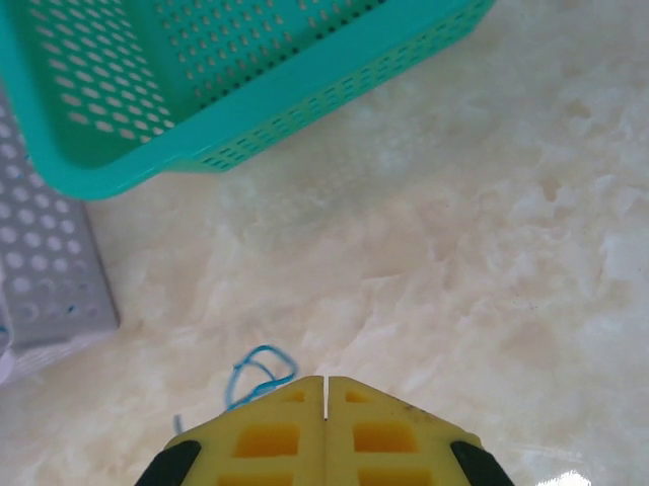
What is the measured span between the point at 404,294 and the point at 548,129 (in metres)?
0.126

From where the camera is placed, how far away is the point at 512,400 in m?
0.214

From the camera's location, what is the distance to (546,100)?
230 mm

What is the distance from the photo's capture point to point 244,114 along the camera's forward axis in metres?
0.148

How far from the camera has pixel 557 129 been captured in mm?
226

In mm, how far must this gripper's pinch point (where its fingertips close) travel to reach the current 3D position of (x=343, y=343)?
144

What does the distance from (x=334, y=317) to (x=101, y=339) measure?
0.515ft

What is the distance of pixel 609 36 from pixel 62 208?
0.349 meters

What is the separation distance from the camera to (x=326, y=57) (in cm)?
14.3

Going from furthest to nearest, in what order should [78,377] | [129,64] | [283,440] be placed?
[78,377] → [129,64] → [283,440]

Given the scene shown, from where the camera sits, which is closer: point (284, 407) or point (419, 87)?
point (284, 407)

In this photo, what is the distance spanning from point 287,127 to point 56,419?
248 mm

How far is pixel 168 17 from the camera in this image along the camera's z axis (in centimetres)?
28.1

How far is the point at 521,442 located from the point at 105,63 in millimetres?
310

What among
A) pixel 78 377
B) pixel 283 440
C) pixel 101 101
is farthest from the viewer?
pixel 78 377

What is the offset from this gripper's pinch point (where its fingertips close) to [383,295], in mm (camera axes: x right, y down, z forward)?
(34, -7, 141)

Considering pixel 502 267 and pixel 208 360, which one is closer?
pixel 502 267

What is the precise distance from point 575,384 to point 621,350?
2.9 centimetres

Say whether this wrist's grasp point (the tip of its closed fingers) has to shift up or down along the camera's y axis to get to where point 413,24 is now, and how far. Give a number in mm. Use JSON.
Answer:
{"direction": "up", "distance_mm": 114}

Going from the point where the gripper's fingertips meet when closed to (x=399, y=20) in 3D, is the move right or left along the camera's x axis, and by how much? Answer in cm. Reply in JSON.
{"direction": "right", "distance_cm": 2.6}

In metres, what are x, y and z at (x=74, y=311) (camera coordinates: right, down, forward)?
(-0.147, 0.038, 0.232)

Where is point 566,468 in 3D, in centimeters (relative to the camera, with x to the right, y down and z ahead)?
(12.6, 11.5, 20.5)

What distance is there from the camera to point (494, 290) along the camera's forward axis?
22.3 cm

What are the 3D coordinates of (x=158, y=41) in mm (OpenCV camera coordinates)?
(-117, -146, 279)

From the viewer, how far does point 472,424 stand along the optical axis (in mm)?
216

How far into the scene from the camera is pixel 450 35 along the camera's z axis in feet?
0.726
